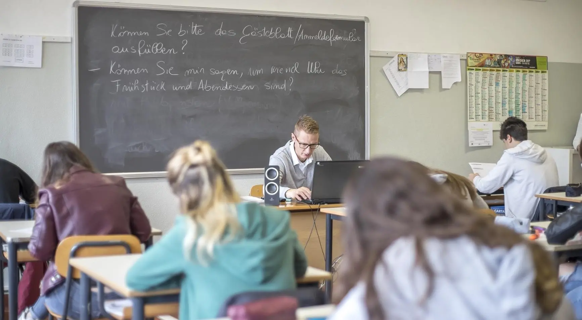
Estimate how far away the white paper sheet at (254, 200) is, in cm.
434.8
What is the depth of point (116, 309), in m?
2.42
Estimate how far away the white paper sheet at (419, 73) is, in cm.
600.4
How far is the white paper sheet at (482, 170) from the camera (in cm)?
594.5
